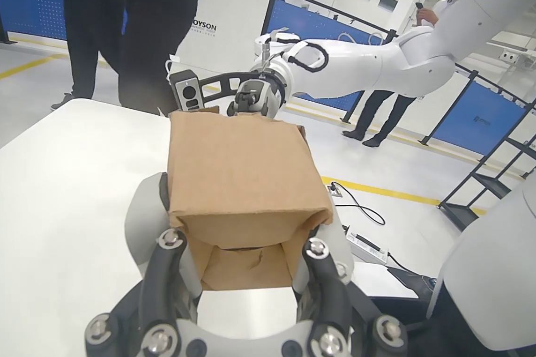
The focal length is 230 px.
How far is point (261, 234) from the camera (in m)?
0.111
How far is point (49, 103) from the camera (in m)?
1.601
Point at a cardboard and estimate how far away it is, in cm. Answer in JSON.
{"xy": [248, 191], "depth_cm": 10.1}
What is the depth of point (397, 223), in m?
1.636
